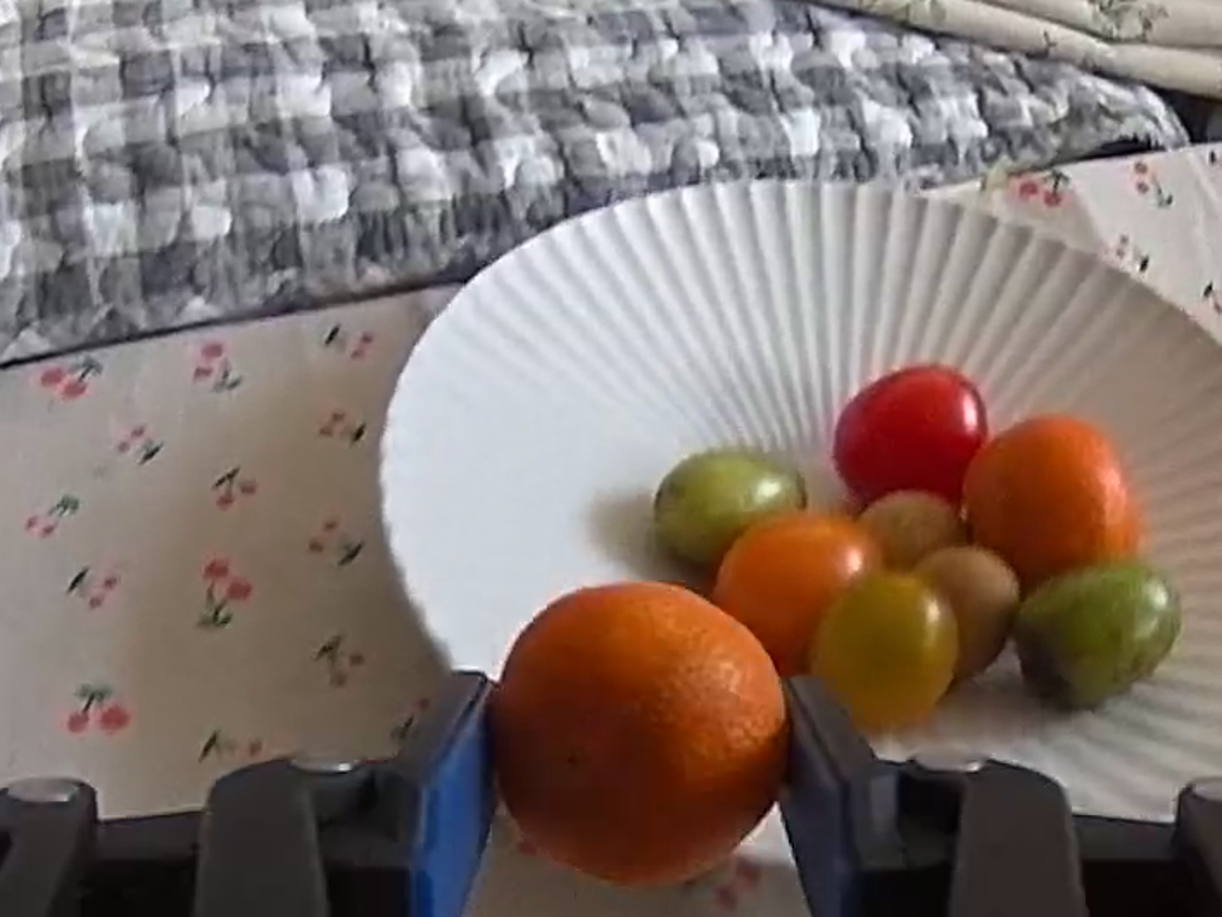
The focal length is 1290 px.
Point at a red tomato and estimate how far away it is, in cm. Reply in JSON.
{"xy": [912, 432], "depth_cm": 28.7}
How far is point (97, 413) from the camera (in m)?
0.323
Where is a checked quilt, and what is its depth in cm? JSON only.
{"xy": [52, 73], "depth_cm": 35.4}
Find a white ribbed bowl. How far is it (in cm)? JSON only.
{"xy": [585, 309], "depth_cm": 31.9}
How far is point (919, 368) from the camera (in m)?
0.295
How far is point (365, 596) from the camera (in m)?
0.284
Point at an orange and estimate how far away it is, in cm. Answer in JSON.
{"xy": [641, 736], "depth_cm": 13.0}
